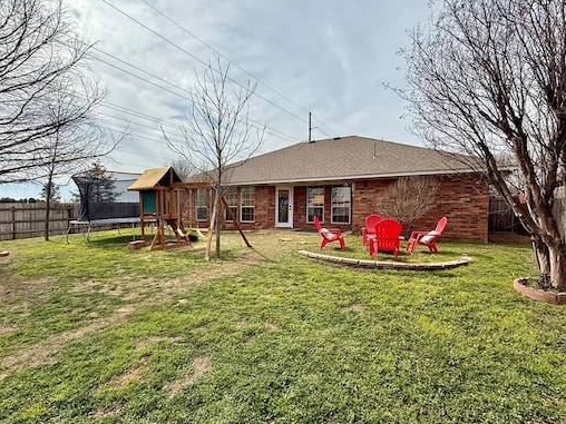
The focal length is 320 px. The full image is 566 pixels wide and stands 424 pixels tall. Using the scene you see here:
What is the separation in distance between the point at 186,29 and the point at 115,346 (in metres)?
11.4

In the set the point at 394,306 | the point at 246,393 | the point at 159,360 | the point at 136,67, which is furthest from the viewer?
the point at 136,67

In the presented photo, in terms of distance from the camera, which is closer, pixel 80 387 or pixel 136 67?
pixel 80 387

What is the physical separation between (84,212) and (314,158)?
10.4 meters

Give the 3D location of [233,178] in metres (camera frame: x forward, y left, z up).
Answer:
(16.82, 2.68, 1.75)

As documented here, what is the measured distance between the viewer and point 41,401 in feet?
7.27

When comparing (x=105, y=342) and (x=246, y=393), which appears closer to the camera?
(x=246, y=393)

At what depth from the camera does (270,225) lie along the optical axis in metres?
15.7

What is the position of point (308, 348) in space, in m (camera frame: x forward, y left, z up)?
(3.09, -0.24, -1.34)

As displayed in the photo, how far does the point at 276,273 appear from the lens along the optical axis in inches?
244

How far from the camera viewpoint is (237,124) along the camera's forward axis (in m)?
8.27

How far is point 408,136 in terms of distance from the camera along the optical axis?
298 inches

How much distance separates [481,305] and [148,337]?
13.8 ft

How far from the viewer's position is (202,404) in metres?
2.22

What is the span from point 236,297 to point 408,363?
2548 mm

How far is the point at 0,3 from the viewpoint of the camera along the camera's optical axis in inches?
289

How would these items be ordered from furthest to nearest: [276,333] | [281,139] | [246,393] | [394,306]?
[281,139] → [394,306] → [276,333] → [246,393]

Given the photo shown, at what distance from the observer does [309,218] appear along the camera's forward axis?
15.2 m

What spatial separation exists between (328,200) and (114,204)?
892 centimetres

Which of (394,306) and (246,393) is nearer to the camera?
(246,393)

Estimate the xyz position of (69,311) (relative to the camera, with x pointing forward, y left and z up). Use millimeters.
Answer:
(4077, 2882, -1339)

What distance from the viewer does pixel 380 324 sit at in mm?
3720

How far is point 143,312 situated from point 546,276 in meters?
5.90
